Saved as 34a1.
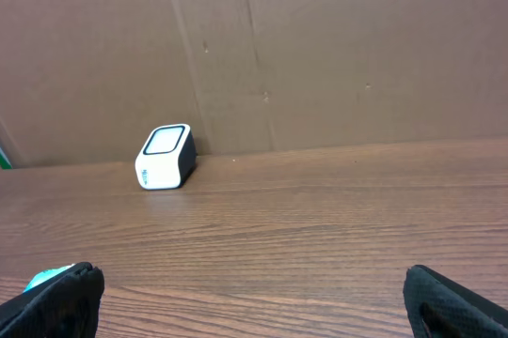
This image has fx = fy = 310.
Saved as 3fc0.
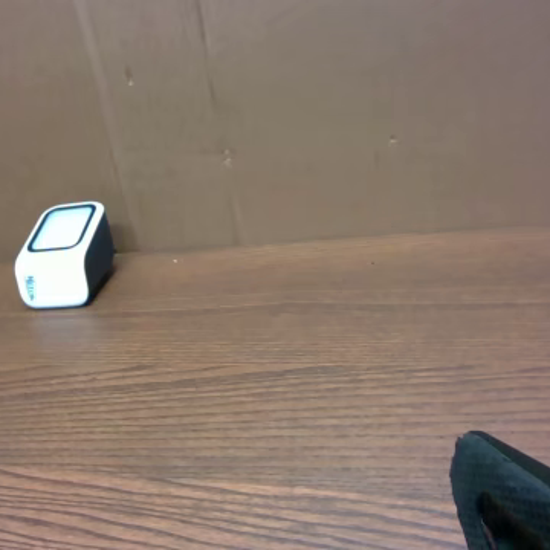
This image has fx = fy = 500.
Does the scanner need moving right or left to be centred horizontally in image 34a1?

right

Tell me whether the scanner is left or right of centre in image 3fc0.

left

